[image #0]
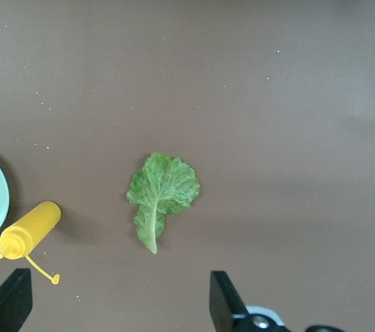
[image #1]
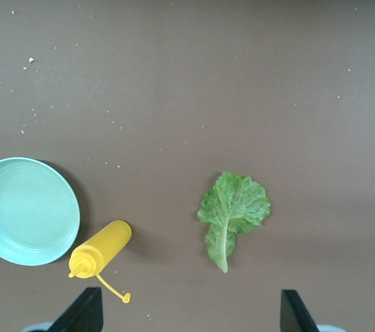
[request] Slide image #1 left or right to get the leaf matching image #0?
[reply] left
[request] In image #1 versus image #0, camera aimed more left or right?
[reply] left
